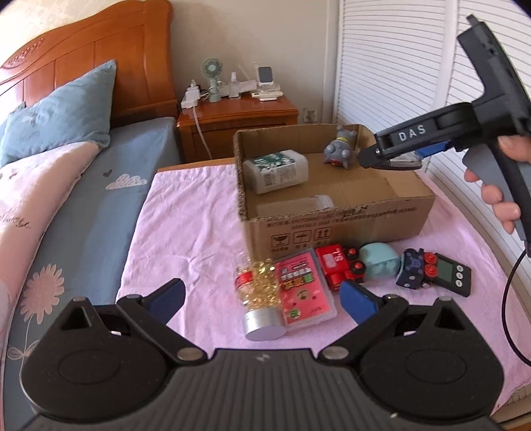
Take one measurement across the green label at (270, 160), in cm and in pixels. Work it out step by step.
Actual size: about 5.3 cm
Opposite edges: (255, 165), (289, 156)
Apparent size = sqrt((289 - 255)^2 + (165 - 156)^2) = 35 px
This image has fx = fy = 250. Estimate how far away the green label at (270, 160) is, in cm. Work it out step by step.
Distance = focal length * actual size / apparent size = 250 * 5.3 / 35 = 37.9 cm
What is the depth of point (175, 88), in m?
0.957
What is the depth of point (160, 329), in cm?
7.0
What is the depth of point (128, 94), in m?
0.882
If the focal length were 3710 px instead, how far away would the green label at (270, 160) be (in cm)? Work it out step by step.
Distance = focal length * actual size / apparent size = 3710 * 5.3 / 35 = 561.8 cm
